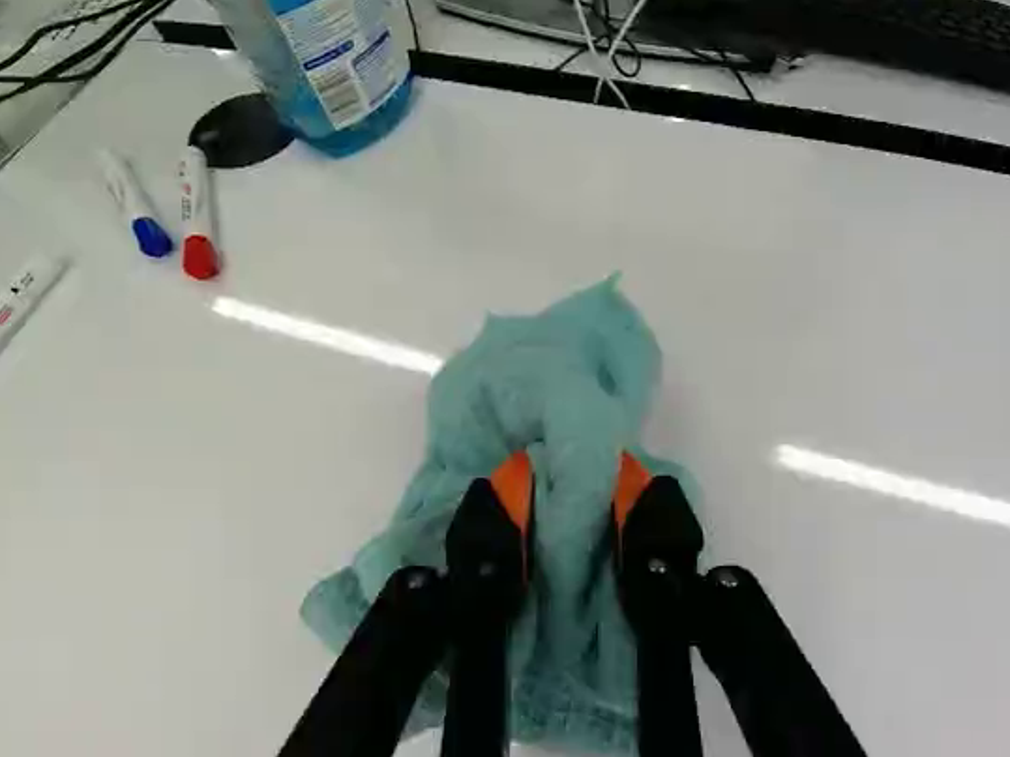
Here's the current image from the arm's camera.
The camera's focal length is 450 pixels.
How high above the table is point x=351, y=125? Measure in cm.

Its height is 2.0 centimetres.

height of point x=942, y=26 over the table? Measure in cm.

Its height is 3.4 centimetres.

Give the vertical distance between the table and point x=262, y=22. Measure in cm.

Its height is 8.9 centimetres.

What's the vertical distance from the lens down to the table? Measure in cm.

It's 23.5 centimetres up.

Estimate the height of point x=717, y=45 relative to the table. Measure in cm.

Its height is 1.7 centimetres.

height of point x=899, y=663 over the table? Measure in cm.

It's 0.0 centimetres up.

